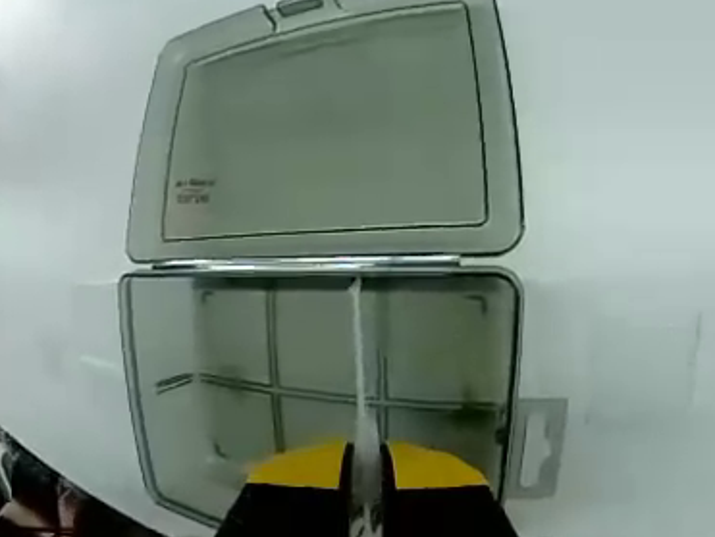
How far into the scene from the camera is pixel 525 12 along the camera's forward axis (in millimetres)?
145

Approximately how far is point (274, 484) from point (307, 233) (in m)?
0.097

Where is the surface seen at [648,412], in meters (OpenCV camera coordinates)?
(0.123, 0.061, 0.132)

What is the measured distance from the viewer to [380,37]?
15.0 centimetres

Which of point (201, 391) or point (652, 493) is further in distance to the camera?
point (201, 391)

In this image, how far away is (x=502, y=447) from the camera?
113 mm

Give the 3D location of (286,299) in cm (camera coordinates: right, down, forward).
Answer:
(-3.2, 1.4, 18.3)

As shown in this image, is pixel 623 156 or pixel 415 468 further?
pixel 623 156

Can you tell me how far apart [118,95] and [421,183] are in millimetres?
225

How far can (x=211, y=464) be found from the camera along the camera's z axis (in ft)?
0.660

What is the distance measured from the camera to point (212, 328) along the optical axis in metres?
0.198

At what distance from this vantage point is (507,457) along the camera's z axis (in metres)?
0.111

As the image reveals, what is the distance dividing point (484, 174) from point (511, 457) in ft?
0.308

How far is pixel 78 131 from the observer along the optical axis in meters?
0.244

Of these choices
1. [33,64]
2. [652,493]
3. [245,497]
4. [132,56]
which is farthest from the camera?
[33,64]

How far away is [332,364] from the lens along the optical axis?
177 mm

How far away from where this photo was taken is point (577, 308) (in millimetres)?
143

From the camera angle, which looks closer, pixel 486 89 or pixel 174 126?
pixel 486 89

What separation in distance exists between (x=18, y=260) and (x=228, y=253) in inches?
11.37

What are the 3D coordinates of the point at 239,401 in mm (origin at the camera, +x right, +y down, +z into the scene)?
(-60, 68, 194)

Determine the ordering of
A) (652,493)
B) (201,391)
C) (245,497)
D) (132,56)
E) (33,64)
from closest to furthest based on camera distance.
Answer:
(245,497), (652,493), (201,391), (132,56), (33,64)

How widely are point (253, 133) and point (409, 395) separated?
0.430ft

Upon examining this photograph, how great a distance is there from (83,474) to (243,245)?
0.282 meters
